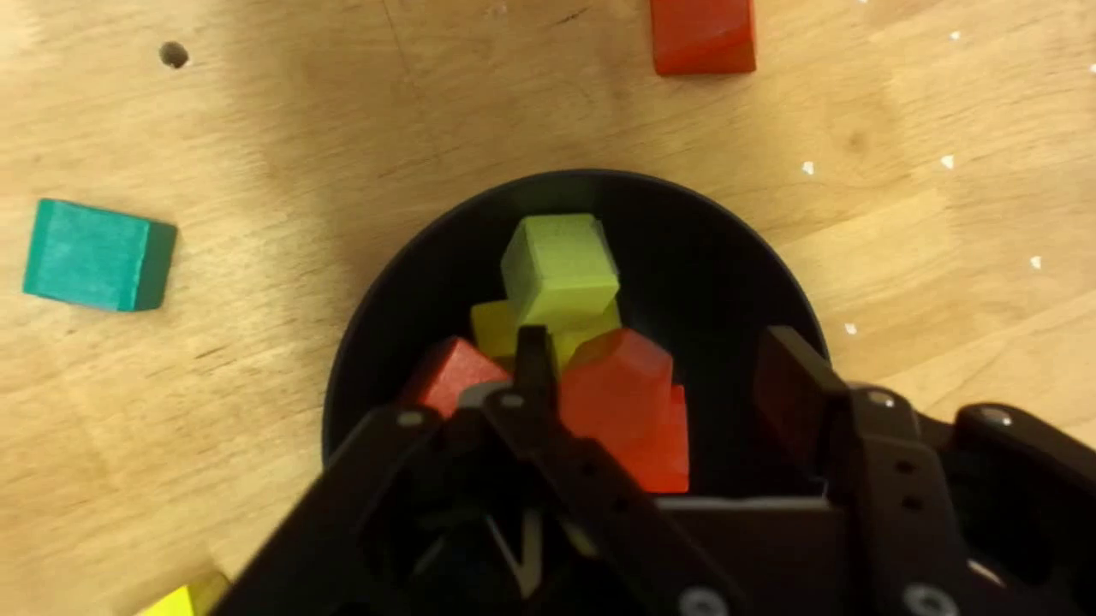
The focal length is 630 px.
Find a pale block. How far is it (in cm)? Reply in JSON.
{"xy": [565, 265], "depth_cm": 21.3}
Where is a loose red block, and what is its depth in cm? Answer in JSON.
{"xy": [702, 37], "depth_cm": 24.5}
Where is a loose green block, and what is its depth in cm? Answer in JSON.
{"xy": [96, 257], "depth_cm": 21.0}
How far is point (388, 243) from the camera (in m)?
0.251
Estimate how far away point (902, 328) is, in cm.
29.6
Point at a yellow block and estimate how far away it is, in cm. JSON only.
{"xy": [490, 329], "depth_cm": 23.6}
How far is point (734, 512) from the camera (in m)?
0.095
